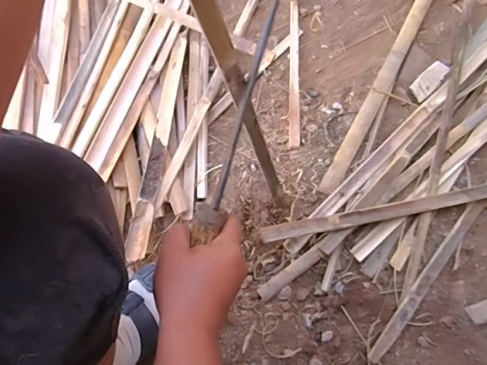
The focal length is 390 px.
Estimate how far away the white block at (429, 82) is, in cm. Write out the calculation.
Edges: (413, 97), (445, 64)
Physical size ≈ 9.6 cm
Size in pixels = √((445 - 413)² + (97 - 64)²) = 46 px
Distance = focal length · physical size / size in pixels = 390 · 9.6 / 46 = 81.4 cm
